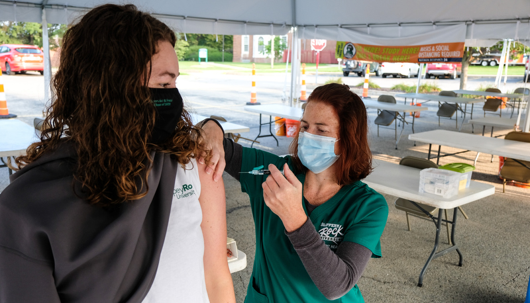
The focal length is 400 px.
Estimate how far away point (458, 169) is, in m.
3.117
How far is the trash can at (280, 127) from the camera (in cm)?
819.5
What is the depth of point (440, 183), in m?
2.967
